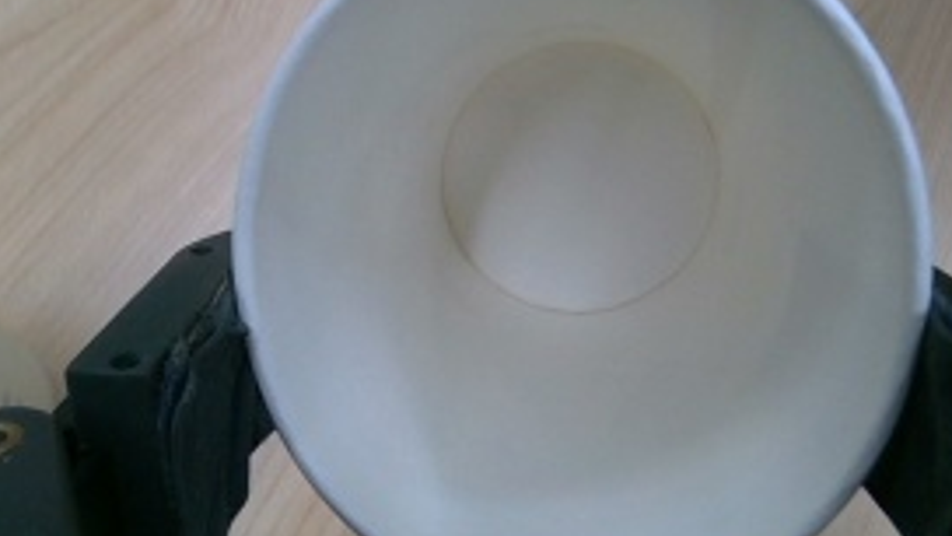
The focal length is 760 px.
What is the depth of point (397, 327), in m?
0.112
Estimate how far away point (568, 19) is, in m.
0.107
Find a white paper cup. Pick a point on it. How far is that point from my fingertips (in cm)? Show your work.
Where the fingertips would meet: at (526, 280), depth ≈ 11.2 cm
White paper cup: at (586, 239), depth ≈ 13.8 cm
Forward = object depth - fingertip depth = 13.8 - 11.2 = 2.6 cm
Right of the fingertips ≈ 1.3 cm
Down from the fingertips ≈ -0.7 cm
Straight-line distance = √(forward² + right² + down²) = √(2.6² + 1.3² + (-0.7)²) = 3.0 cm
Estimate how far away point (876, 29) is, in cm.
27.1
